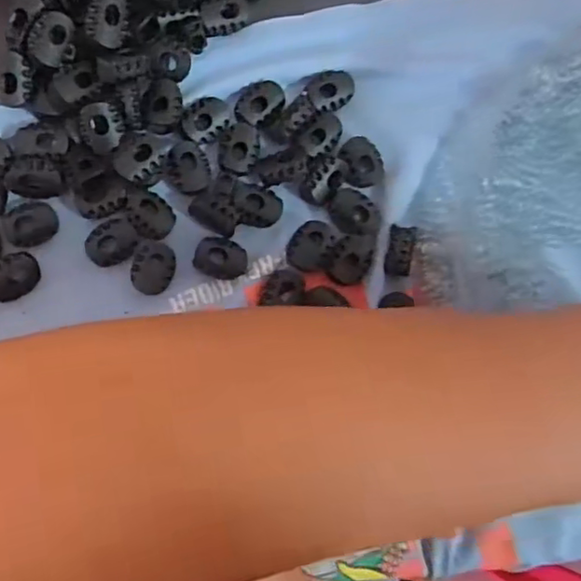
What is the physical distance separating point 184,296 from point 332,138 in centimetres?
9.4

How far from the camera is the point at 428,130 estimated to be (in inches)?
11.10

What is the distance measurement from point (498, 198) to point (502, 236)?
0.66 inches

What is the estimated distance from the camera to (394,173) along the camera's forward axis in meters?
0.276

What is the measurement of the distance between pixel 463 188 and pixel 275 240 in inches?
3.38

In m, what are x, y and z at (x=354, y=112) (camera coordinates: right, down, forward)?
(0.028, -0.079, 0.275)

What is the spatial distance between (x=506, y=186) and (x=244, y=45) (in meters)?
0.130

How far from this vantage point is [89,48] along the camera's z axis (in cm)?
23.4

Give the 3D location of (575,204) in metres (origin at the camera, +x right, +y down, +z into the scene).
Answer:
(0.124, -0.038, 0.286)

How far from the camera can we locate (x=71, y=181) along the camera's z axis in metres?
0.244

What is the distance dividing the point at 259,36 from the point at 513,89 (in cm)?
11.5

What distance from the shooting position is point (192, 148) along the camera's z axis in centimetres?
25.5

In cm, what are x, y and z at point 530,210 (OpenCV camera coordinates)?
(10.3, -3.5, 28.0)

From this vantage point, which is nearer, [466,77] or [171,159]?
[171,159]

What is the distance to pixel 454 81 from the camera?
28.7 centimetres

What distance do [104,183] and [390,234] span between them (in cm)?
12.3

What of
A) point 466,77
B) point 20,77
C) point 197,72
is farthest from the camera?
point 466,77

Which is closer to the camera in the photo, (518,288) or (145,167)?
(145,167)

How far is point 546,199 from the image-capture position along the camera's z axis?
0.283 meters

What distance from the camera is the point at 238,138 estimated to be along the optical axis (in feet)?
0.854

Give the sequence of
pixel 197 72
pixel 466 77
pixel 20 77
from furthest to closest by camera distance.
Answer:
pixel 466 77 > pixel 197 72 > pixel 20 77

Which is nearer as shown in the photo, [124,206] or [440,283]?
[124,206]

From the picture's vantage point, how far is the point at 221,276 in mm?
260
